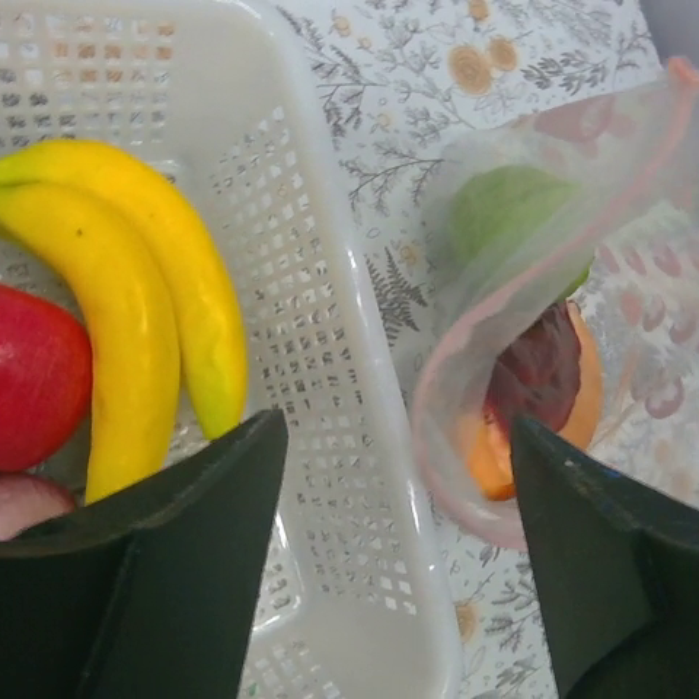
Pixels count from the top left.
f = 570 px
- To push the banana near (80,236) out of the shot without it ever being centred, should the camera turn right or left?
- Right
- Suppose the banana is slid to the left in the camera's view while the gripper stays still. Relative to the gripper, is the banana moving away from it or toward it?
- Away from it
